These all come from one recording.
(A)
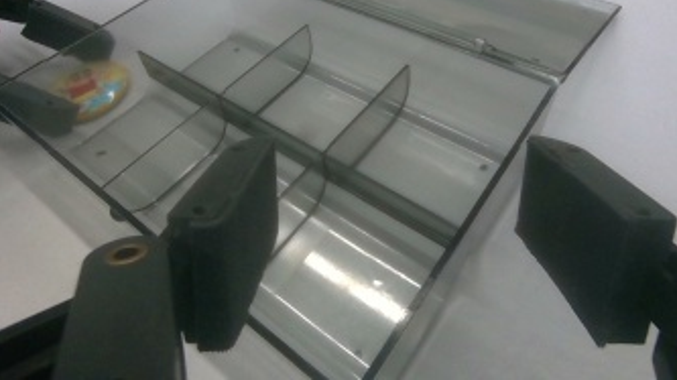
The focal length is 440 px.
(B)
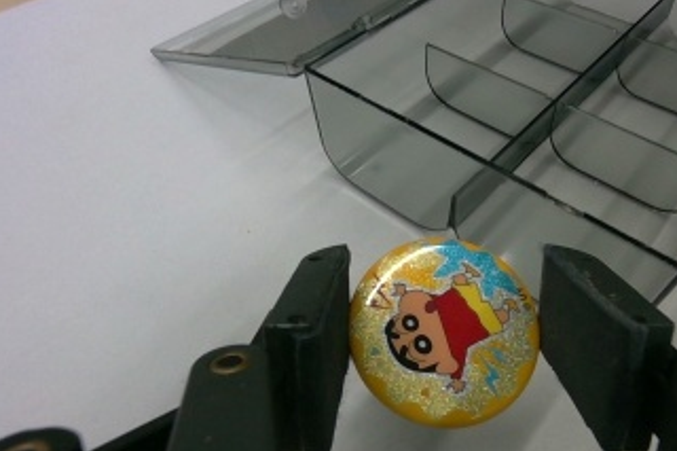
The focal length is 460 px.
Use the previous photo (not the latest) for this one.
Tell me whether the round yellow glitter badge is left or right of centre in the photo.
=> left
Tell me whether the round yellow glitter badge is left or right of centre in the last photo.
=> right
